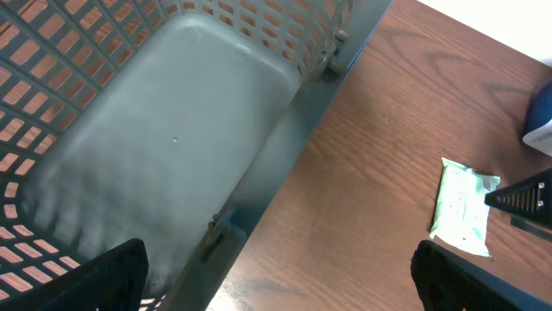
- To center the gripper on the basket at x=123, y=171, go left or right?
- left
- By how much should the gripper move forward to bring its tips level with the basket? [mm] A rough figure will do.
- 267 millimetres
